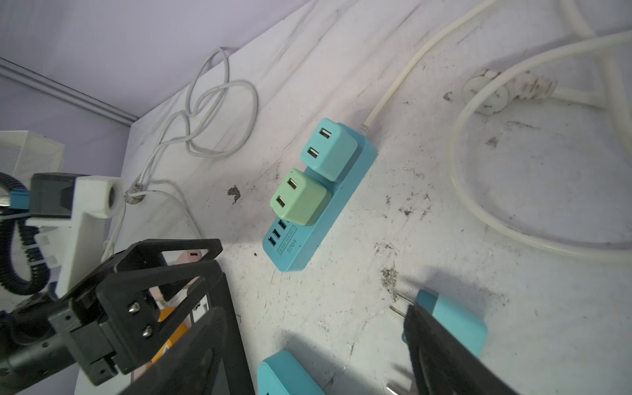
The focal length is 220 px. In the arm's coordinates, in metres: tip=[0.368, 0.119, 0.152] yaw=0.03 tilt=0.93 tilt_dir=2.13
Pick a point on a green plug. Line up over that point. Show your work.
Green plug: pixel (301, 196)
Where the gripper would land: (393, 289)
Gap right in the picture: about -0.049 m
Gap up in the picture: about 0.072 m
Picture right, in the arm's axes = (cos(yaw), sin(yaw)) = (cos(0.03), sin(0.03)) = (1.000, 0.030)
Picture up, in the arm's axes = (-sin(yaw), cos(yaw)) = (-0.030, 1.000)
Move = gap right * picture right + gap up * picture up = -0.049 * (1.000, 0.030) + 0.072 * (-0.030, 1.000) = (-0.051, 0.071) m
Goal = tip + move = (0.368, 0.119) + (-0.051, 0.071) = (0.317, 0.190) m
Length of the move = sqrt((-0.051)^2 + 0.071^2) = 0.087 m
Lined up to begin with (within 0.02 m)? 0.087 >= 0.02, so no
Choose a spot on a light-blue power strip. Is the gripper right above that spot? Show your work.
Light-blue power strip: pixel (290, 254)
Where the gripper would land: (393, 289)
Gap right in the picture: about -0.093 m
Gap up in the picture: about 0.031 m
Picture right, in the arm's axes = (cos(yaw), sin(yaw)) = (cos(0.03), sin(0.03)) = (1.000, 0.030)
Picture up, in the arm's axes = (-sin(yaw), cos(yaw)) = (-0.030, 1.000)
Move = gap right * picture right + gap up * picture up = -0.093 * (1.000, 0.030) + 0.031 * (-0.030, 1.000) = (-0.094, 0.028) m
Goal = tip + move = (0.368, 0.119) + (-0.094, 0.028) = (0.274, 0.147) m
Length of the move = sqrt((-0.094)^2 + 0.028^2) = 0.098 m
Lined up (within 0.02 m)? 0.098 >= 0.02, so no
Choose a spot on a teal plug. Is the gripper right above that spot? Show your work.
Teal plug: pixel (330, 148)
Where the gripper would land: (393, 289)
Gap right in the picture: about -0.018 m
Gap up in the picture: about 0.105 m
Picture right, in the arm's axes = (cos(yaw), sin(yaw)) = (cos(0.03), sin(0.03)) = (1.000, 0.030)
Picture up, in the arm's axes = (-sin(yaw), cos(yaw)) = (-0.030, 1.000)
Move = gap right * picture right + gap up * picture up = -0.018 * (1.000, 0.030) + 0.105 * (-0.030, 1.000) = (-0.021, 0.104) m
Goal = tip + move = (0.368, 0.119) + (-0.021, 0.104) = (0.347, 0.223) m
Length of the move = sqrt((-0.021)^2 + 0.104^2) = 0.106 m
Lined up (within 0.02 m)? 0.106 >= 0.02, so no
